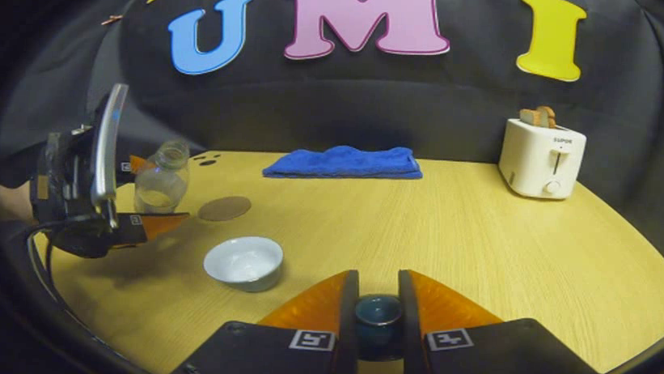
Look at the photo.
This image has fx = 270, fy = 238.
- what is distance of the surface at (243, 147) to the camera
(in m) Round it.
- Its depth is about 0.76 m.
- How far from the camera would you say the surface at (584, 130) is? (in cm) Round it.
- About 40 cm from the camera.
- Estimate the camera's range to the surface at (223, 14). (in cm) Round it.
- Its depth is about 51 cm.
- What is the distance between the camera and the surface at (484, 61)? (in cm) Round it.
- Close to 42 cm.
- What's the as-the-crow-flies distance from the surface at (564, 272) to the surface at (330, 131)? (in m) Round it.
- 0.60 m
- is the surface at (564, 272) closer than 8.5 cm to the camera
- No
